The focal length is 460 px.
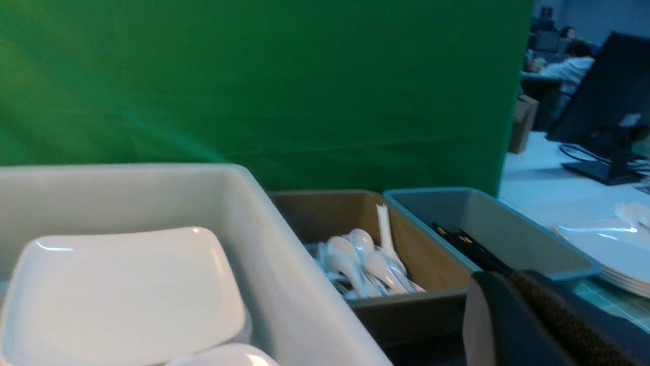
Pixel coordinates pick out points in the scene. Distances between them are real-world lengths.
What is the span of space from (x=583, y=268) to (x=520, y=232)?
12.2cm

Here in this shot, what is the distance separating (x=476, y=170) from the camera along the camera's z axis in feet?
3.018

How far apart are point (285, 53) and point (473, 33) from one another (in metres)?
0.340

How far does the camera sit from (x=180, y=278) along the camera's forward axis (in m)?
0.575

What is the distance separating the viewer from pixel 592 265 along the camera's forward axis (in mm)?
703

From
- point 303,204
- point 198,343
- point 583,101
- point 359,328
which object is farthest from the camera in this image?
point 583,101

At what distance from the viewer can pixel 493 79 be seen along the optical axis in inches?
33.34

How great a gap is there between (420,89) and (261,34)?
0.296 meters

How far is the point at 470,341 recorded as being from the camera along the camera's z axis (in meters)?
0.112

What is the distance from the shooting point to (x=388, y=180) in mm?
843

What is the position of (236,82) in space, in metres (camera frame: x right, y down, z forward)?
(-0.130, -0.154, 0.665)

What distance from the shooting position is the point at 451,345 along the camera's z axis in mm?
616

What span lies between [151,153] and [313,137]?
24.8 centimetres

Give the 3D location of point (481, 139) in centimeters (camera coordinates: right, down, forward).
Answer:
(30.1, -9.5, 89.1)

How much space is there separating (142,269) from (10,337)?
16.0 cm

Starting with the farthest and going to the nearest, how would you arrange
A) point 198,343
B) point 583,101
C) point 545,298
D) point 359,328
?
point 583,101
point 198,343
point 359,328
point 545,298

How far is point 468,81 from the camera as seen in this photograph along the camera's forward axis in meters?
0.826

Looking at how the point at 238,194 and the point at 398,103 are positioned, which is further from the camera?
the point at 398,103

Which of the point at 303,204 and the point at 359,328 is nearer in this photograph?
the point at 359,328

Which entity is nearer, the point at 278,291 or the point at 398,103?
the point at 278,291

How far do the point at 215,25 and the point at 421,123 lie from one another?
39.1cm

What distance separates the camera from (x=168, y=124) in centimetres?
65.2

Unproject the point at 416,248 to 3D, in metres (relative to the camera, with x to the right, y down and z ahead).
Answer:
(0.142, 0.094, 0.725)
